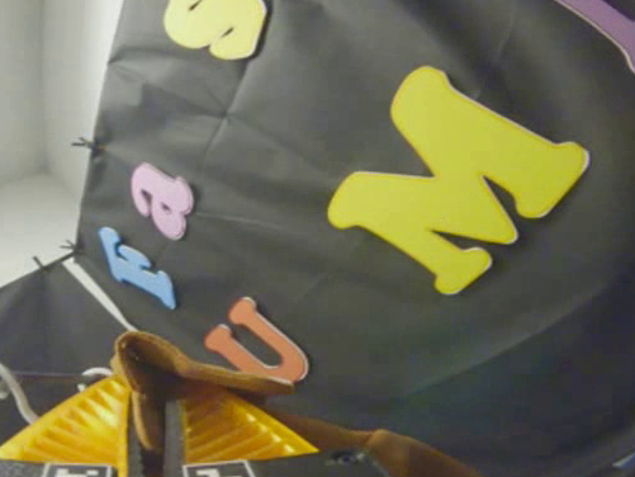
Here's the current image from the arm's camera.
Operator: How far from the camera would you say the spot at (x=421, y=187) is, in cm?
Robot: 56.7
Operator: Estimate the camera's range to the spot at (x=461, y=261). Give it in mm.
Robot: 594
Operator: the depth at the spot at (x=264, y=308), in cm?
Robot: 86.1
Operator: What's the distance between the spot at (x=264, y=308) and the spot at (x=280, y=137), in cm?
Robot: 43.9
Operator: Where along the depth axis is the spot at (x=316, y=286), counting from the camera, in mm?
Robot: 766
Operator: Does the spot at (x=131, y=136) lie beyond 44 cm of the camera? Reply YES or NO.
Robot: YES
